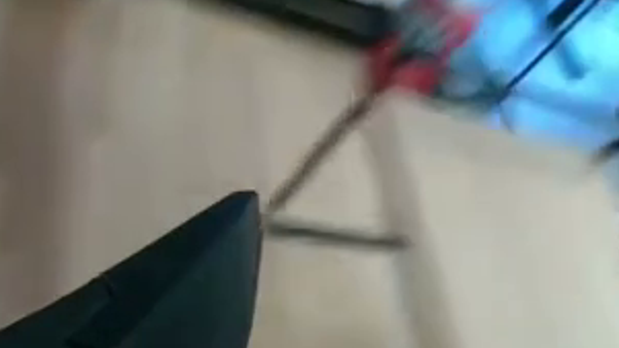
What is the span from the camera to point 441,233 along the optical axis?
1.209ft

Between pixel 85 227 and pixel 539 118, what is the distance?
2.481 m

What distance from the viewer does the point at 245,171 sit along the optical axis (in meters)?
0.489

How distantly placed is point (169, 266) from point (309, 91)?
506mm

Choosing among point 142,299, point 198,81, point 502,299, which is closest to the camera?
point 142,299

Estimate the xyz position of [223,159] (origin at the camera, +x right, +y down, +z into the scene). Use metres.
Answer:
(-0.059, -0.011, 0.486)

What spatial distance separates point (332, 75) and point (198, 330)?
0.542 m

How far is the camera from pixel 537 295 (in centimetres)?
35.6

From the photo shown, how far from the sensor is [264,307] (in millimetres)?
430

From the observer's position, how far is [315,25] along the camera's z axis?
0.633 m

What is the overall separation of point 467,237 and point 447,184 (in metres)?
0.033

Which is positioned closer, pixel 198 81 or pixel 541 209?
pixel 541 209

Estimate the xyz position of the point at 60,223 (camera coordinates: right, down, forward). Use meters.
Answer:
(-0.138, 0.026, 0.399)

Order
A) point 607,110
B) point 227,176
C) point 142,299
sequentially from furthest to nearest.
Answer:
point 607,110, point 227,176, point 142,299

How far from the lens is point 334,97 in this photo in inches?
23.33

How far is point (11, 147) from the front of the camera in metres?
0.411

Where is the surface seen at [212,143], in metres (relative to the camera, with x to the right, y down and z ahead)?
(-0.068, -0.023, 0.491)

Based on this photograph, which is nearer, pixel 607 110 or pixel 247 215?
pixel 247 215

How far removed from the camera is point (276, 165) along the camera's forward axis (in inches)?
20.01

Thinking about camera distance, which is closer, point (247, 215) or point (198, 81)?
point (247, 215)

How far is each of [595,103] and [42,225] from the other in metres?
3.020

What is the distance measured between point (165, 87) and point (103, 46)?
0.052m

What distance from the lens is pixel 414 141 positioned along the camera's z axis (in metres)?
0.389
